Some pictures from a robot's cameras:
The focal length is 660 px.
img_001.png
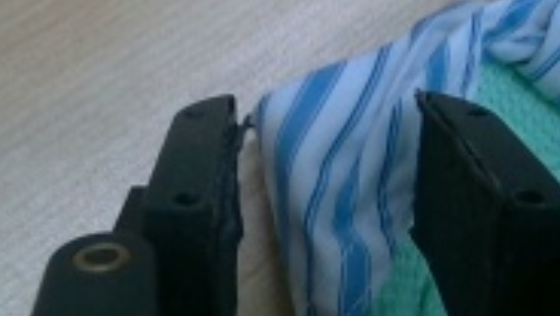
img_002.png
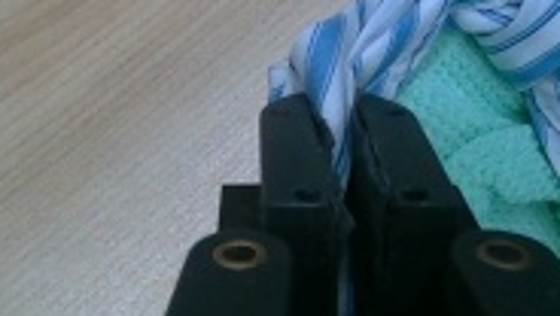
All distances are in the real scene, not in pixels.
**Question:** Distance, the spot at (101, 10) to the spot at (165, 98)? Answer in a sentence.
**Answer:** The straight-line distance between the spot at (101, 10) and the spot at (165, 98) is 31 mm.

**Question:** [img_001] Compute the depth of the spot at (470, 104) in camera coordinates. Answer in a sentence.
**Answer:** By my estimate, the spot at (470, 104) is 92 mm from the camera.

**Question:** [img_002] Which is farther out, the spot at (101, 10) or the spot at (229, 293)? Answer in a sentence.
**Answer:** As for the spot at (101, 10) and the spot at (229, 293), the farther away is the spot at (101, 10).

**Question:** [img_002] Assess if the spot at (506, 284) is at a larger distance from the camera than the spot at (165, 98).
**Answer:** Nope

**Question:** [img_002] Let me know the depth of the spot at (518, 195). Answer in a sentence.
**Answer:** Measured from the camera, the spot at (518, 195) is 117 mm away.

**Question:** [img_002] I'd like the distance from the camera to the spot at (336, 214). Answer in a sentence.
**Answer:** Seen from the camera, the spot at (336, 214) lies at a depth of 76 mm.

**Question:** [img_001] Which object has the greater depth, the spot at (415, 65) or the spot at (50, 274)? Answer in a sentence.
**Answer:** Comparing how far the spot at (415, 65) and the spot at (50, 274) are from the camera, the farther is the spot at (415, 65).

